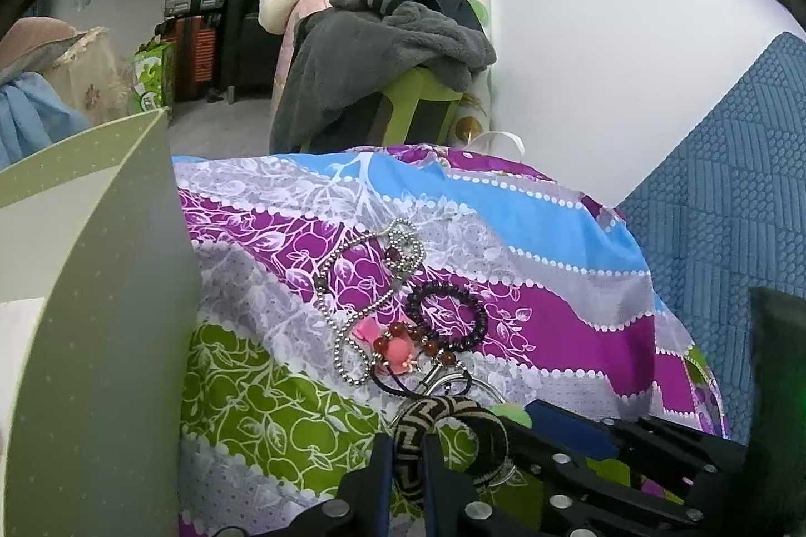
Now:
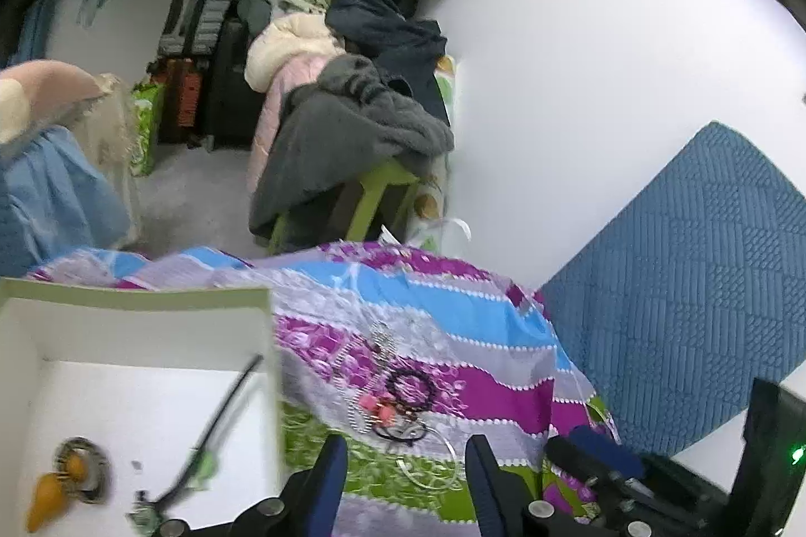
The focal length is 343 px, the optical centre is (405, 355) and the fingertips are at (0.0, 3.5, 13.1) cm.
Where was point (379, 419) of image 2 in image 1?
[385, 361]
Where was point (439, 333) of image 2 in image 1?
[491, 237]
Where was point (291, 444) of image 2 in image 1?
[221, 401]
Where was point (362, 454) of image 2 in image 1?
[348, 423]
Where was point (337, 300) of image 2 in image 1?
[335, 189]
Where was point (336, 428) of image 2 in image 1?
[302, 374]
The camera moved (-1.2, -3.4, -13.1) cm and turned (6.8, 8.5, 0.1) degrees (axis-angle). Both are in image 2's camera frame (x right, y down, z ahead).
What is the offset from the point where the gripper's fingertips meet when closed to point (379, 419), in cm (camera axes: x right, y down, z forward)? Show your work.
Same point in image 1: (385, 361)
Lens distortion: small
With the camera's turn undone = (385, 361) rotated by (-6.8, -8.5, -0.1) degrees = (333, 403)
Shift in x = 333 − 379 = -46 px
Pixels from centre = 333 − 405 = -72 px
Depth = (focal length × move right − pixels from centre × move ahead) / shift = (343 × (-1.2) − (-72) × (-13.1)) / (-46) = (-411.6 − 943.2) / (-46) = -1354.8 / (-46) = 29.5 cm
Right of the camera = (x − centre x) × depth / focal length = (379 − 405) × 29.5 / 343 = -2.2 cm
Down from the camera = (y − centre y) × depth / focal length = (419 − 355) × 29.5 / 343 = 5.5 cm
Offset = (right, down, depth) − fingertips = (-2.2, 5.5, 29.5) − (0.0, 3.5, 13.1) = (-2.2, 2.0, 16.4) cm
Between the fingers? no
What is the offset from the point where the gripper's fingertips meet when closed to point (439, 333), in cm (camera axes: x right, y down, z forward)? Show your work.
Same point in image 1: (491, 237)
Lens distortion: too large to triangulate
Depth by eye ≈ 38.0 cm
Right of the camera = (x − centre x) × depth / focal length = (439 − 405) × 38.0 / 343 = 3.8 cm
Down from the camera = (y − centre y) × depth / focal length = (333 − 355) × 38.0 / 343 = -2.4 cm
Offset = (right, down, depth) − fingertips = (3.8, -2.4, 38.0) − (0.0, 3.5, 13.1) = (3.8, -5.9, 24.9) cm
Between the fingers? no
